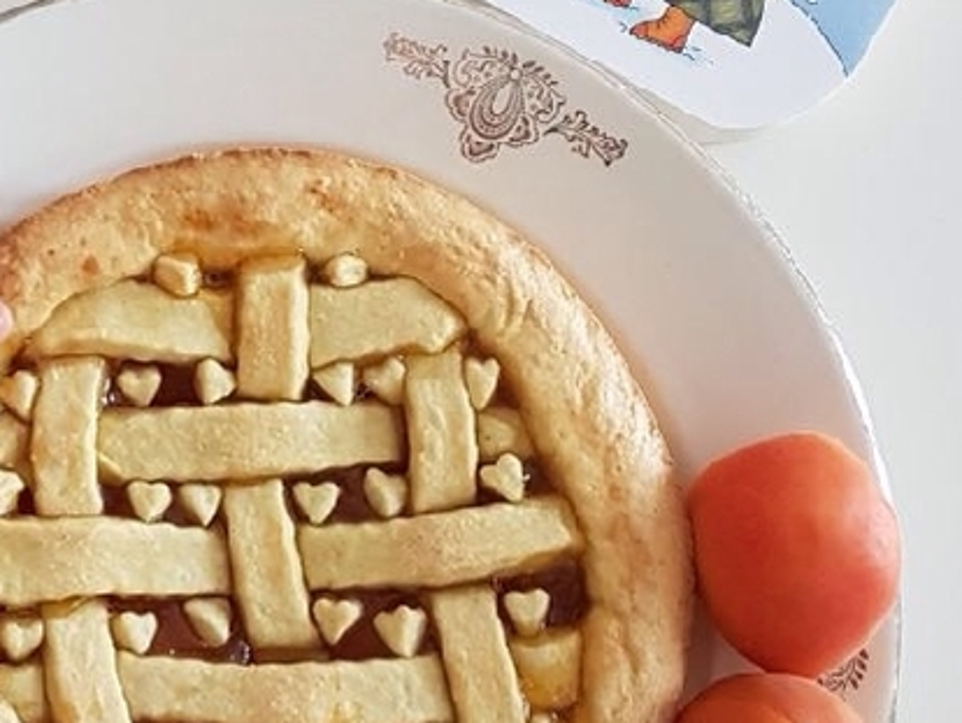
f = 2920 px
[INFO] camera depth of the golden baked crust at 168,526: 59.5 centimeters.
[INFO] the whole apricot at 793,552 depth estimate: 58.1 centimeters.
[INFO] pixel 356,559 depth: 59.7 centimeters.
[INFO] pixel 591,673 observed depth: 59.7 centimeters.
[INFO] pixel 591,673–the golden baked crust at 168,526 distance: 9.2 centimeters.
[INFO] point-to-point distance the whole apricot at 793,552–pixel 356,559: 8.8 centimeters.
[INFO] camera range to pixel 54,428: 59.4 centimeters.
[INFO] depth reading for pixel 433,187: 61.4 centimeters.
